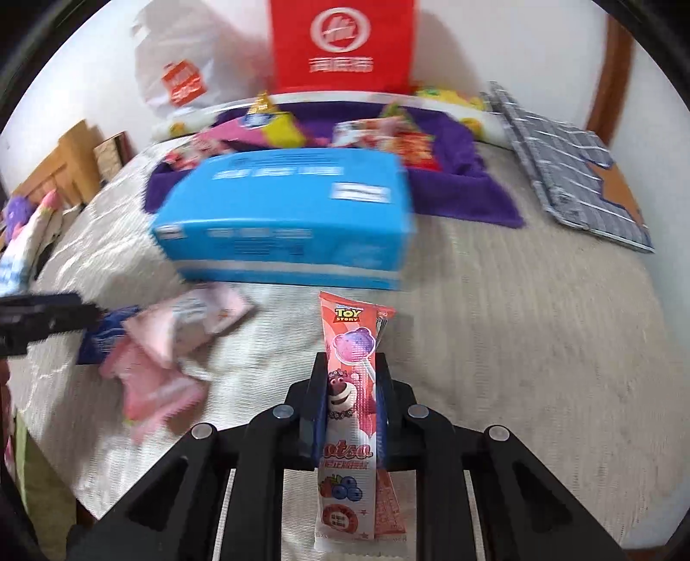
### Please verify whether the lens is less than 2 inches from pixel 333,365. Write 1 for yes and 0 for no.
0

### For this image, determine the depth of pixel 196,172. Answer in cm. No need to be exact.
Looks like 15 centimetres.

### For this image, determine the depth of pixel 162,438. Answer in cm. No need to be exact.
Roughly 11 centimetres.

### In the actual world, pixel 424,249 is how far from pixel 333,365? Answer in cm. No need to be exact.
I'd say 13 centimetres.

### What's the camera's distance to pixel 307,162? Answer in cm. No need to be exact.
That's 15 centimetres.

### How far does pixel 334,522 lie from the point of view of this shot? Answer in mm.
Roughly 69 millimetres from the viewpoint.

